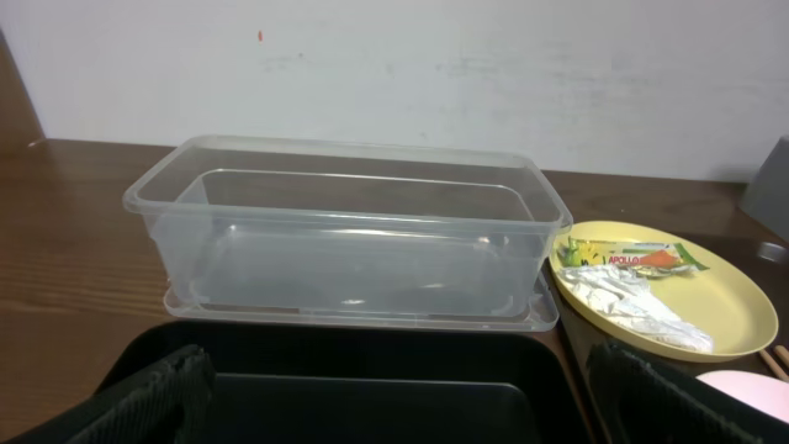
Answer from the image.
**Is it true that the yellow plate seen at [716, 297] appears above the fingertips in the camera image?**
yes

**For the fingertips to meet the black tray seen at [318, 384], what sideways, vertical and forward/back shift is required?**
left 5.3 centimetres; down 14.6 centimetres; forward 12.4 centimetres

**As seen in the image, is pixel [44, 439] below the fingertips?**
yes

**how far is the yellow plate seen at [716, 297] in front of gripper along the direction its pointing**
22.8 centimetres

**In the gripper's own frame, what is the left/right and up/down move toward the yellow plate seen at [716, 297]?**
right 29.4 centimetres; down 15.1 centimetres

